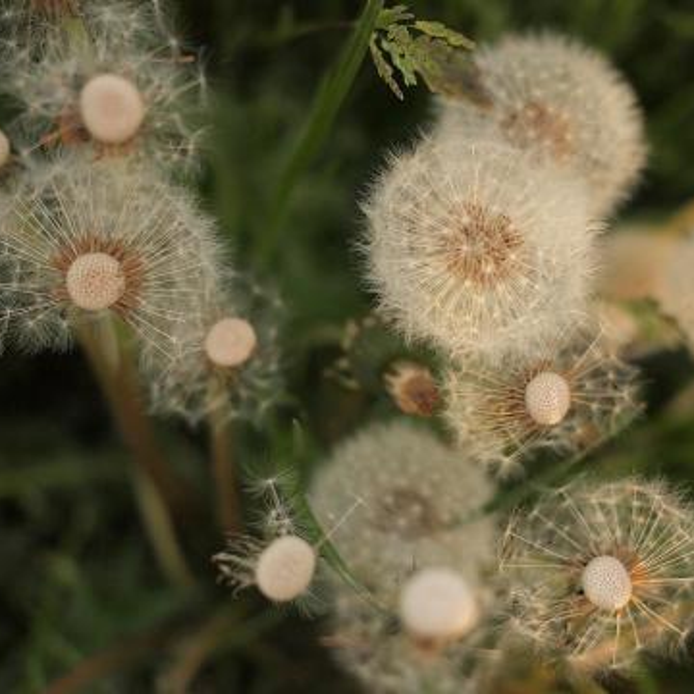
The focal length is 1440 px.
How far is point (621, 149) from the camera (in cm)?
29.3
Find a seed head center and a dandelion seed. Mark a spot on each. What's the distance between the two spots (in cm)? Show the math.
Seed head center: at (480, 245), depth: about 25.2 cm
Dandelion seed: at (97, 257), depth: about 23.8 cm
Offset across the image: about 6.4 cm
Depth offset = 25.2 - 23.8 = 1.4 cm
Distance = sqrt(offset across the image^2 + depth offset^2) = sqrt(6.4^2 + 1.4^2) = 6.6 cm
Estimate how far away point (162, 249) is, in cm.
24.6
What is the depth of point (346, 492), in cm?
27.8
